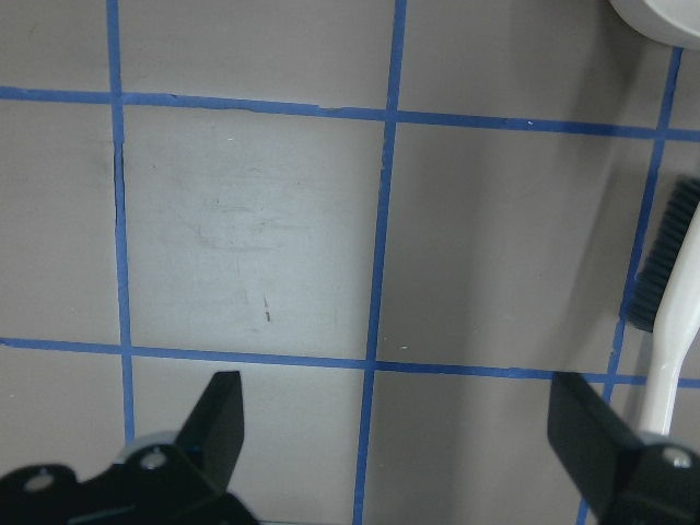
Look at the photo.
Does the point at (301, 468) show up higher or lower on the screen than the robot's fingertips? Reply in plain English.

In the image, the point at (301, 468) appears lower than the robot's fingertips.

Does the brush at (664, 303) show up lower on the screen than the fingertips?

No.

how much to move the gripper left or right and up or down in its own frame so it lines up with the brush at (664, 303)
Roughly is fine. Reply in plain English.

To center the brush at (664, 303) on the tool axis, the gripper moves 24 cm to the right and 5 cm down.

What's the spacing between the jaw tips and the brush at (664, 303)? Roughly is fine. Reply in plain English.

The Euclidean distance from the gripper fingertips to the brush at (664, 303) is 37 cm.

